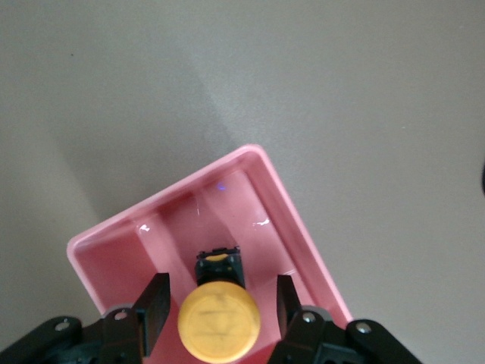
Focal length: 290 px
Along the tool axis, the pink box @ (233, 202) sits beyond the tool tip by 5 cm.
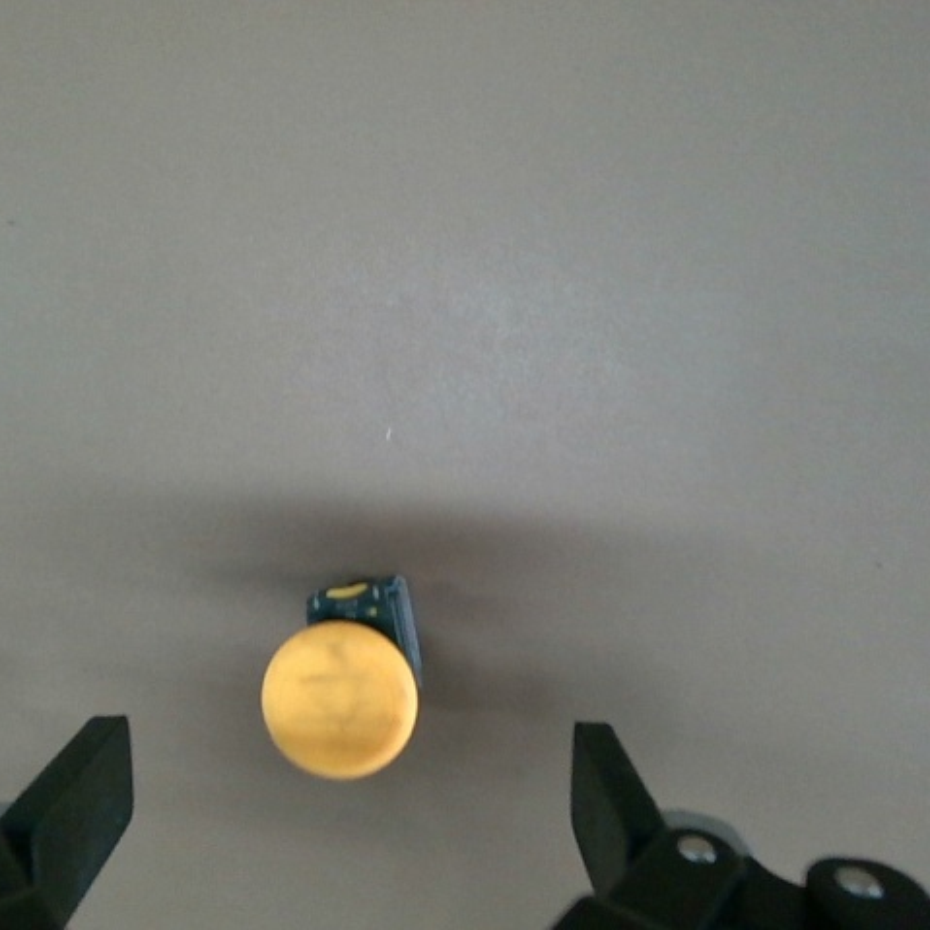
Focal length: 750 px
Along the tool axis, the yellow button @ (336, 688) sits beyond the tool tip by 2 cm.
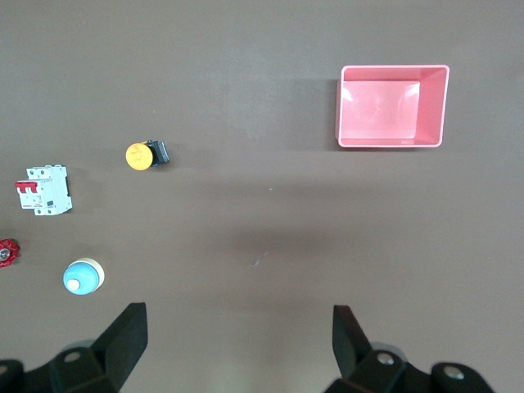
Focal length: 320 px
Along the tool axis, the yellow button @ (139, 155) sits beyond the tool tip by 30 cm.
